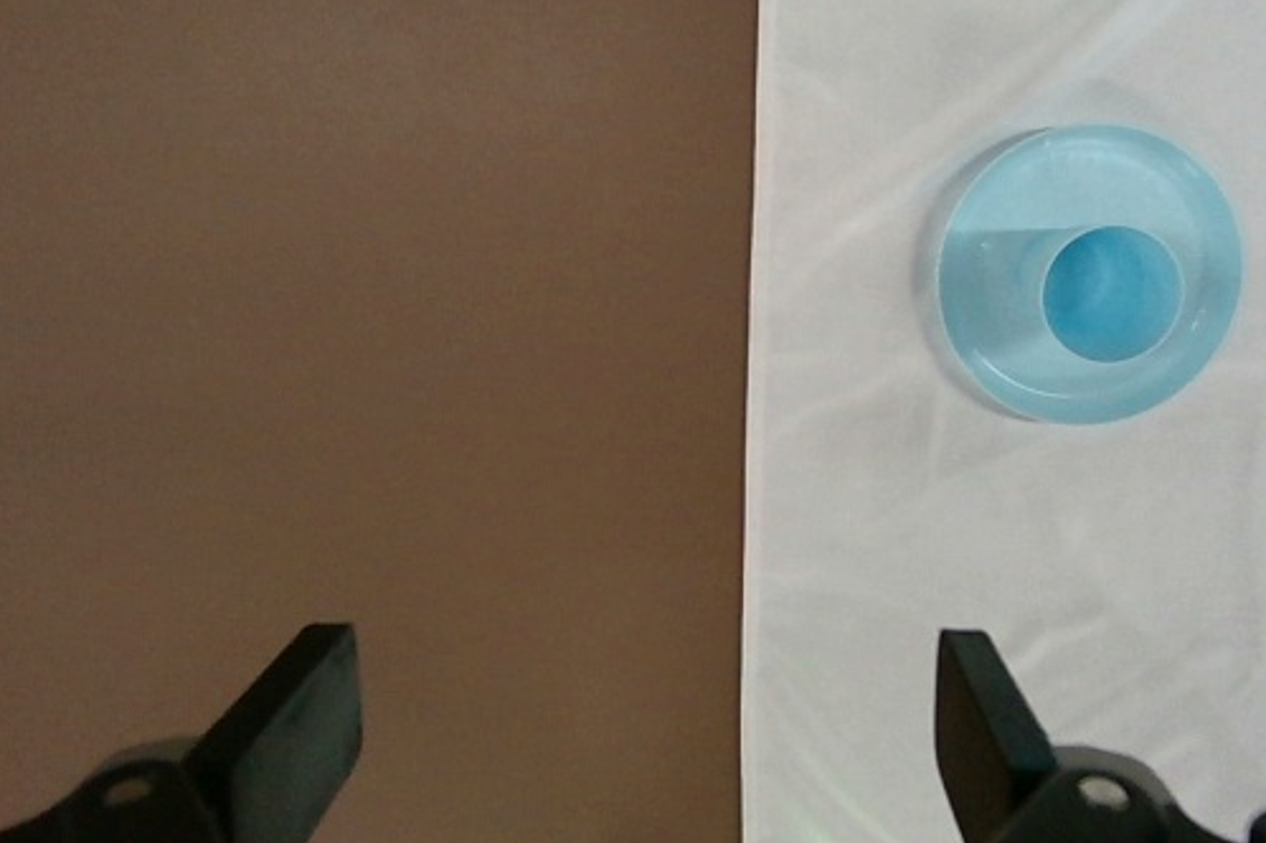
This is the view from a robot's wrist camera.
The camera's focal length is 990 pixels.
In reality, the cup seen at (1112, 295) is 8 centimeters wide.
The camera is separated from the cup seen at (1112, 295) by 60 centimeters.
